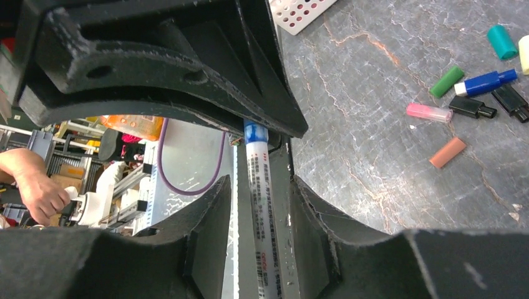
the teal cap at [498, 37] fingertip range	9.9 inches
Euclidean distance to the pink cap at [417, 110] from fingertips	8.0 inches
